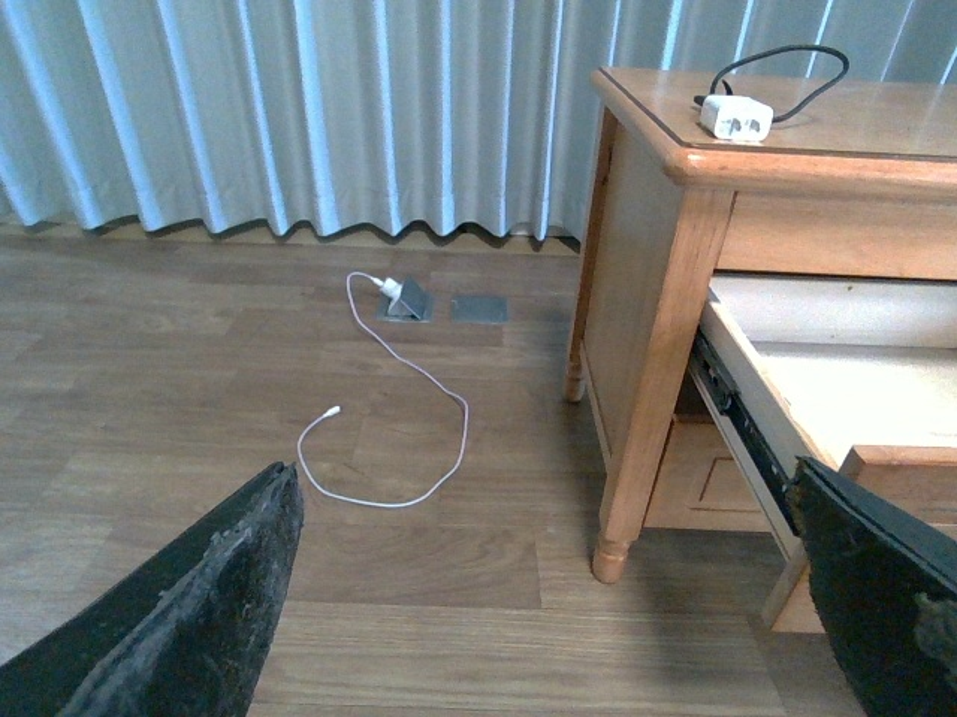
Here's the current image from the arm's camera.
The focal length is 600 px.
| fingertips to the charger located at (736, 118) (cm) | 41.1 |
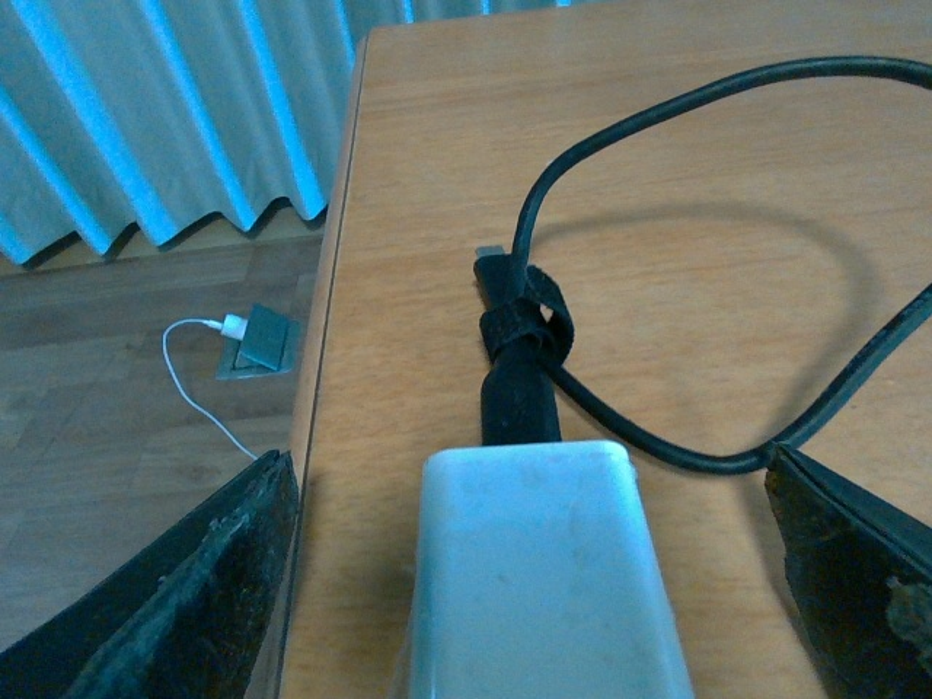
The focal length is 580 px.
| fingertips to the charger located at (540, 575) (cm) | 2.0 |
